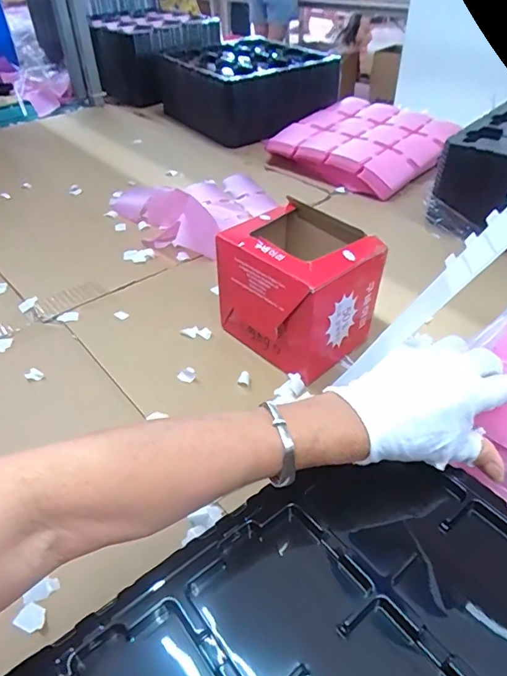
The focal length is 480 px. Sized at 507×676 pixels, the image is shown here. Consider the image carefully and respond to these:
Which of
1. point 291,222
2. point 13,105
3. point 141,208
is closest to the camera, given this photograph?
point 291,222

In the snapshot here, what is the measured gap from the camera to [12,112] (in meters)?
1.452

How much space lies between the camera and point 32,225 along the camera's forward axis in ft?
3.429

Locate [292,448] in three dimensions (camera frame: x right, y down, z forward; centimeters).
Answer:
(2.6, 7.4, 31.6)

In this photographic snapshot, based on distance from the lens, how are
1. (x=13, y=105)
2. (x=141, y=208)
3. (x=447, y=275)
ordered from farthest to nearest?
(x=13, y=105) → (x=141, y=208) → (x=447, y=275)

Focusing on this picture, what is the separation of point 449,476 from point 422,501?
0.102ft

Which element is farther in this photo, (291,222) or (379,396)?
(291,222)

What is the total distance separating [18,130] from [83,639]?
1.237m

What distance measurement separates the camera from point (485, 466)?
0.361 meters

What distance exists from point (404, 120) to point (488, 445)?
90.0 cm

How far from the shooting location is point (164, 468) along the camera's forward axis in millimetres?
283

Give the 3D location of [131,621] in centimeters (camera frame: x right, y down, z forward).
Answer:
(-7.6, 17.7, 29.6)

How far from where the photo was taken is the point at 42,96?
1.443 m

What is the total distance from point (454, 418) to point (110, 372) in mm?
421

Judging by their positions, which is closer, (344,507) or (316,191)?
(344,507)

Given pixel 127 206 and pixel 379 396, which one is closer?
pixel 379 396

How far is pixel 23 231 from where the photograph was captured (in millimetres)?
1041

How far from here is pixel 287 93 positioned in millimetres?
1110

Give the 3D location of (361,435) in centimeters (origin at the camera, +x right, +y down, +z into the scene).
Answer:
(7.4, 6.7, 32.6)

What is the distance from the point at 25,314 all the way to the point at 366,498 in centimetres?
52.8

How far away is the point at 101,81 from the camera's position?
1.432m

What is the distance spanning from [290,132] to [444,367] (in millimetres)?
847

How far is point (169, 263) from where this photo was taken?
76.6cm
